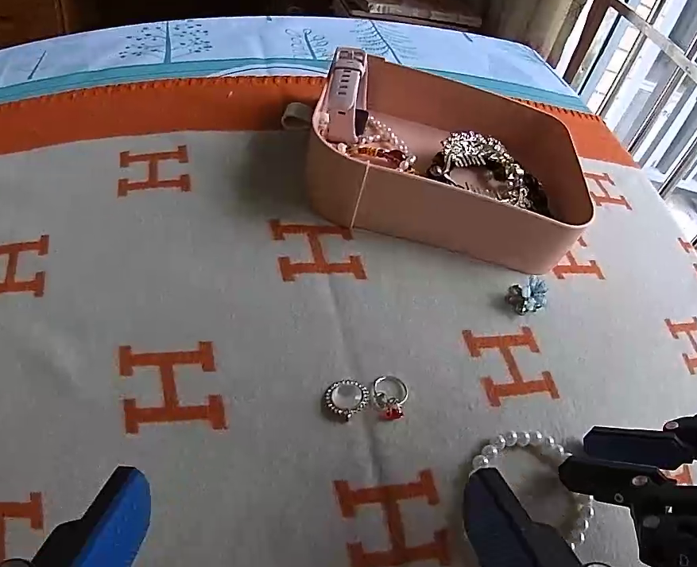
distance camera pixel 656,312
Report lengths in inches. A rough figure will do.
12 inches
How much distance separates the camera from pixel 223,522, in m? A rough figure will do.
0.18 meters
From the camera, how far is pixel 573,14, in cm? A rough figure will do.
63 centimeters
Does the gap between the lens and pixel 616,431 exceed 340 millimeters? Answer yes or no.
no
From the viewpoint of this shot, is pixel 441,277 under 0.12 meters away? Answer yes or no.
no
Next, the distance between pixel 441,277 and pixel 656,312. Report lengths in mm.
173 millimeters
